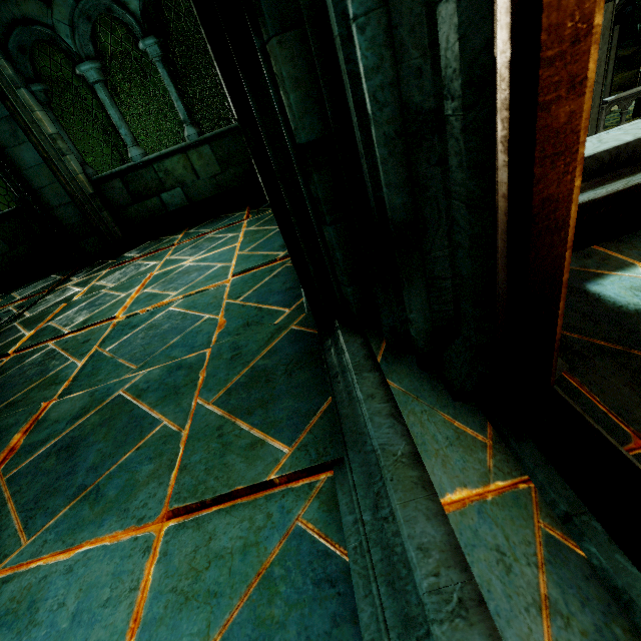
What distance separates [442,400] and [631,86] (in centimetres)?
3117

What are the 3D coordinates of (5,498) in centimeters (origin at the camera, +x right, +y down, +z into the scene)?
(-150, 85, 153)

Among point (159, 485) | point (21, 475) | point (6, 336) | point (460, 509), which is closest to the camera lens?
point (460, 509)

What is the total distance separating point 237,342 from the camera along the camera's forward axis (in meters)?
1.98

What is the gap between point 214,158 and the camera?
17.2 feet

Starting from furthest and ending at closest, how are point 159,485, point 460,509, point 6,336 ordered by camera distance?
point 6,336, point 159,485, point 460,509

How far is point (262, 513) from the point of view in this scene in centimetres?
109

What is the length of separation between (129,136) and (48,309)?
2.91m

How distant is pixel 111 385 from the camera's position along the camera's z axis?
2.09 metres

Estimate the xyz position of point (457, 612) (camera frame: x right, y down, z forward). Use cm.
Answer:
(27, 58, 64)

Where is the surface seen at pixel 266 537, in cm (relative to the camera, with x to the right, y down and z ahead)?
(-17, 69, 102)

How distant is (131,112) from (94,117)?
1551 millimetres

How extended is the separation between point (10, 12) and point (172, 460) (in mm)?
6197

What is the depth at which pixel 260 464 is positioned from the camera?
3.98 feet

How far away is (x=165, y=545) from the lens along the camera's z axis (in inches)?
43.3

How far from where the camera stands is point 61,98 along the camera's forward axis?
1149 cm

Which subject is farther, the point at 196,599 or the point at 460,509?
the point at 196,599

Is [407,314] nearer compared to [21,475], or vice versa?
[407,314]

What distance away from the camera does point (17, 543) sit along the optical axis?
1.30 m

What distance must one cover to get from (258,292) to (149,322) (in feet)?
3.50

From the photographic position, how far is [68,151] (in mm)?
4871

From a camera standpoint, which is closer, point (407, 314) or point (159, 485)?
point (407, 314)

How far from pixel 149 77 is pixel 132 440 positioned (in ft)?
59.4
